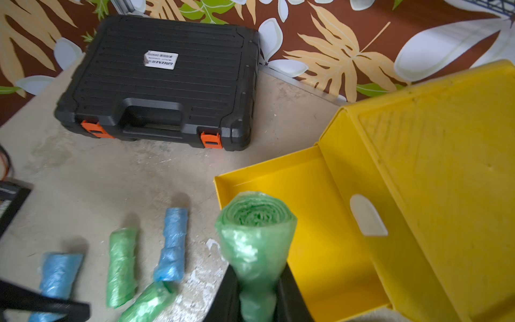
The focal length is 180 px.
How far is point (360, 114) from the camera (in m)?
0.170
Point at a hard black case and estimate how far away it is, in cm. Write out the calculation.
Location: (129, 101)
Endpoints: (74, 72), (255, 90)
Size in the image = √((255 - 74)² + (90 - 72)²) = 182 px
Physical size ≈ 35.7 cm
Distance = focal length · physical size / size in the image = 180 · 35.7 / 182 = 35.3 cm
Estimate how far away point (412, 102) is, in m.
0.178
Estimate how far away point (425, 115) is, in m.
0.175
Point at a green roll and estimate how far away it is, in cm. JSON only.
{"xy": [122, 284], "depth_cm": 28.1}
